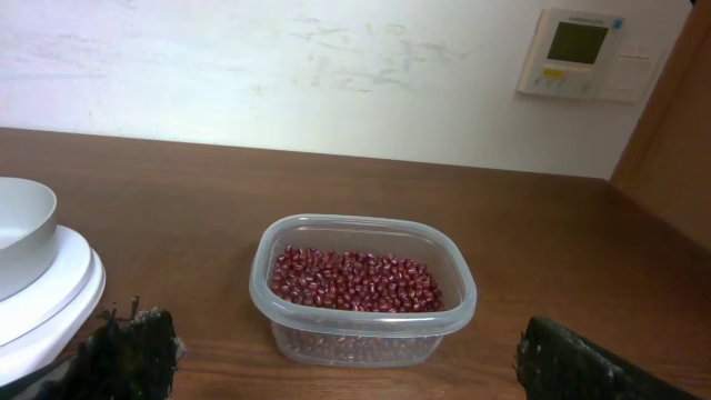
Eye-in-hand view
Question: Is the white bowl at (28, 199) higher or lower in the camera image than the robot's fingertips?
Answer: Higher.

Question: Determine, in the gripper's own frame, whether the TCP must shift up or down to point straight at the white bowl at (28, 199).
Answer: Down.

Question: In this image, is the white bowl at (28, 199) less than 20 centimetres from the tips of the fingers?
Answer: No.

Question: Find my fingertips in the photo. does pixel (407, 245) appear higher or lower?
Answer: Higher.

